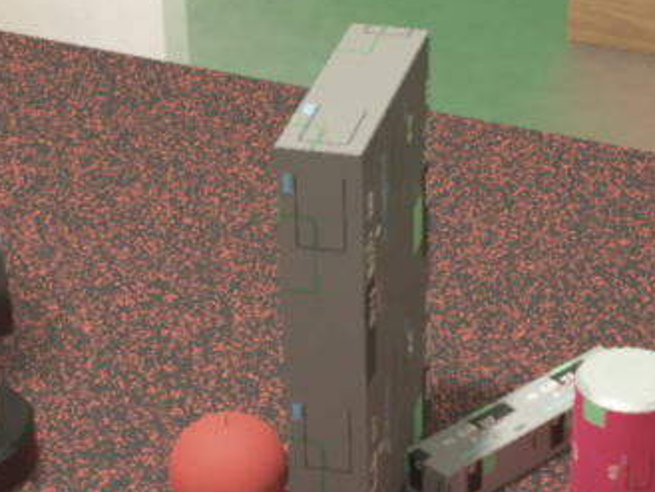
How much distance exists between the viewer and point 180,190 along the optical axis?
173.4 cm

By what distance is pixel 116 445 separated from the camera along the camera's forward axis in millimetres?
1396

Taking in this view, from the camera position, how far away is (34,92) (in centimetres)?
191.7

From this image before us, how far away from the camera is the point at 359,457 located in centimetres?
121.8

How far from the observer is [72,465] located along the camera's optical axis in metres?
1.377

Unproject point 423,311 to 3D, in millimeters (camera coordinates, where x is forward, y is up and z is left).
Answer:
(1349, -46, -66)

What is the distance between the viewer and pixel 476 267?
5.258 ft

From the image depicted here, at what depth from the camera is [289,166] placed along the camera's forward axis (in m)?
1.128

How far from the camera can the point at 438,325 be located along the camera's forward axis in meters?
1.525

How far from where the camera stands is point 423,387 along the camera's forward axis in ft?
4.528

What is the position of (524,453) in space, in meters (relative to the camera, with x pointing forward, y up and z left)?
(1.342, -0.144, -0.137)
